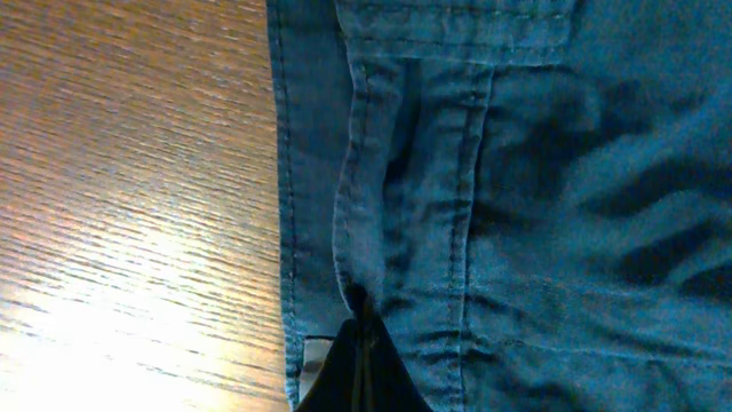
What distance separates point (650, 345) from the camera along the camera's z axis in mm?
109

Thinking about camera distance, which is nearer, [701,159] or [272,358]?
[701,159]

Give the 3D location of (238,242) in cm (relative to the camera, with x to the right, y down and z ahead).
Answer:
(-3.6, 1.0, 10.3)

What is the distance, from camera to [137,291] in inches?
4.32

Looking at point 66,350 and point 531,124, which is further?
point 66,350

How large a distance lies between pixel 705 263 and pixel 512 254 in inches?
2.07

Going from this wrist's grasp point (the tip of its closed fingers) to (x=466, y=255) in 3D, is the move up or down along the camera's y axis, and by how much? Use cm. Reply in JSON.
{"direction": "up", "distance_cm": 2.0}

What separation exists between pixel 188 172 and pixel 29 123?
42 mm

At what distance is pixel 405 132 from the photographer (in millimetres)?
93

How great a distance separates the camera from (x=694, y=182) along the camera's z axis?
95 millimetres

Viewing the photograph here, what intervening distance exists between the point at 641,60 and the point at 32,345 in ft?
0.627

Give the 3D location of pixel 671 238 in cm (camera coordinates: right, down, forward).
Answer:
(8.2, 0.9, 9.9)

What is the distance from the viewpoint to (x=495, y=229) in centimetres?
9.9

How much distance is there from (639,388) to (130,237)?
0.160 metres

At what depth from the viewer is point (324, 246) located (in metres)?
0.102

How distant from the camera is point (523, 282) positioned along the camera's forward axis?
0.102 m

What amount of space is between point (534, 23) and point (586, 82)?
1.9 cm

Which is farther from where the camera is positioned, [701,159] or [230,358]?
[230,358]

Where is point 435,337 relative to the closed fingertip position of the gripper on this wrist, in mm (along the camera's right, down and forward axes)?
(21, 5, 14)

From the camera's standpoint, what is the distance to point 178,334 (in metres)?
0.114

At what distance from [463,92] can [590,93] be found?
3.1 cm

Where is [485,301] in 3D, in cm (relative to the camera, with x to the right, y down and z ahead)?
(3.3, 2.7, 10.5)

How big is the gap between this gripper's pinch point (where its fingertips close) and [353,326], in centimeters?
1.1

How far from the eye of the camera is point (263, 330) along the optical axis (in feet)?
0.366

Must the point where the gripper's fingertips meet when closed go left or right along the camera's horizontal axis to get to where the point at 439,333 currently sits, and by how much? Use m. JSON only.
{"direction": "right", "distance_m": 0.022}
